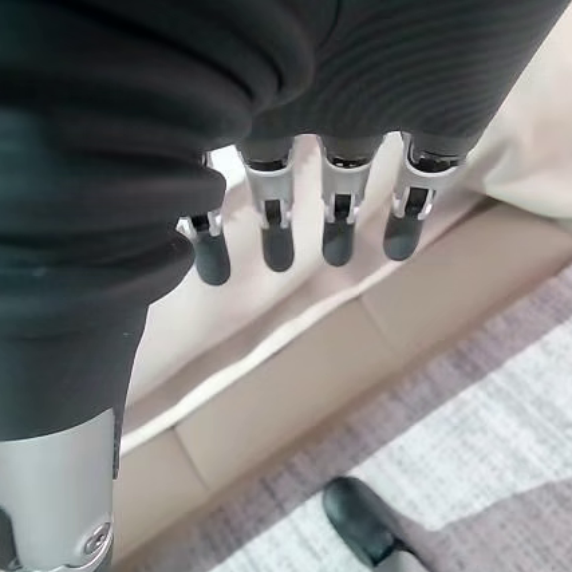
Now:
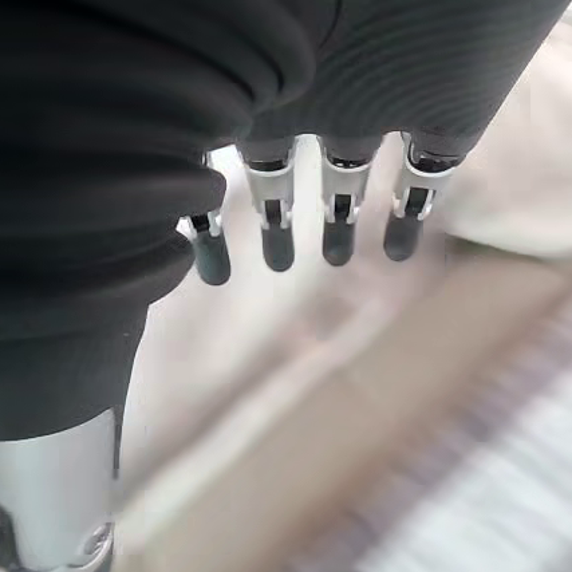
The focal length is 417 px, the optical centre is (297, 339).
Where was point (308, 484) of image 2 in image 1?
[325, 395]
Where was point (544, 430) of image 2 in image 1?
[524, 371]
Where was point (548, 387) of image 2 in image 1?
[540, 339]
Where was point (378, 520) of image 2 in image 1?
[369, 432]
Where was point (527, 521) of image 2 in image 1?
[495, 444]
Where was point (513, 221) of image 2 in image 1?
[539, 182]
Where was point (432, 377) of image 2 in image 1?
[441, 317]
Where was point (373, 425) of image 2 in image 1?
[385, 353]
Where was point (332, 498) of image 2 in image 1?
[343, 409]
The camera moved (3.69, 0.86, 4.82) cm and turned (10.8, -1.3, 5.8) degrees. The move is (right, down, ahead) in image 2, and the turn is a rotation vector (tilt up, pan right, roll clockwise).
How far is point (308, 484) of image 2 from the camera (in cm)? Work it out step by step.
Match in image 1: (325, 395)
Lens distortion: small
Without the rotation = (325, 395) rotated by (-10.8, 1.3, -5.8) degrees = (346, 474)
Shift in x = 346 - 308 = 38 px
Pixels from centre = 346 - 297 = 49 px
Depth = (focal length * move right - pixels from centre * move ahead) / shift = (417 * 3.69 - 49 * 4.82) / 38 = (1538.73 - 236.18) / 38 = 1302.55 / 38 = 34.3 cm
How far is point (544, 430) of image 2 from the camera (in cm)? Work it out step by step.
Match in image 1: (524, 371)
Lens distortion: small
Without the rotation = (524, 371) rotated by (-10.8, 1.3, -5.8) degrees = (549, 428)
Shift in x = 549 - 544 = 5 px, too small to triangulate
Depth by eye ≈ 54.8 cm
